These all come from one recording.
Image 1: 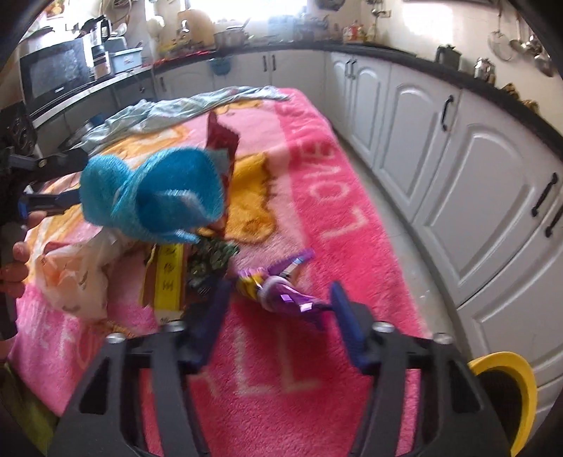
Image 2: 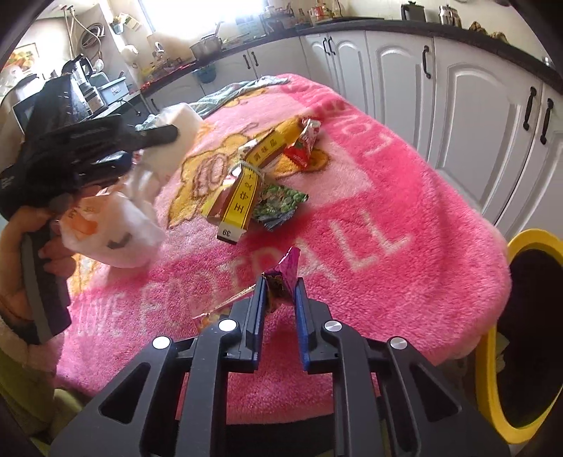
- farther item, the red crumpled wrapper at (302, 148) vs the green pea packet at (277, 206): The red crumpled wrapper.
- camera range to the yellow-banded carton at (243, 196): 6.6 in.
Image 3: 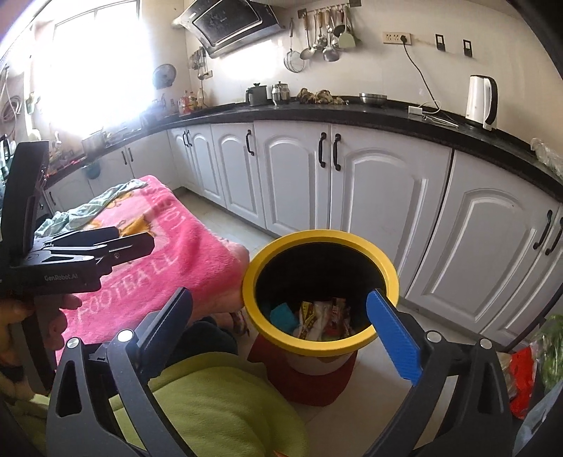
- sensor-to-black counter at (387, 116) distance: 18.4 in.
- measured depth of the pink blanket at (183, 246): 14.4 in.
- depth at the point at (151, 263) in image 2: 7.8 in.
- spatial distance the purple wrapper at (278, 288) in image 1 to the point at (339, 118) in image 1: 59.5 in.
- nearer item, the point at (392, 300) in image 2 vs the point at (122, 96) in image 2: The point at (392, 300) in image 2.
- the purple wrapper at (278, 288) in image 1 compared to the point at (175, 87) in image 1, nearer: The purple wrapper at (278, 288) in image 1.
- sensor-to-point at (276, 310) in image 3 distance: 17.9 in.
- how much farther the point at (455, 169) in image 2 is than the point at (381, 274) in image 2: 17.2 in.
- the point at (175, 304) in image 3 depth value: 3.7 in.
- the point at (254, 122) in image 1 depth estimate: 14.2 in.
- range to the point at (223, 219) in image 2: 6.0 in.
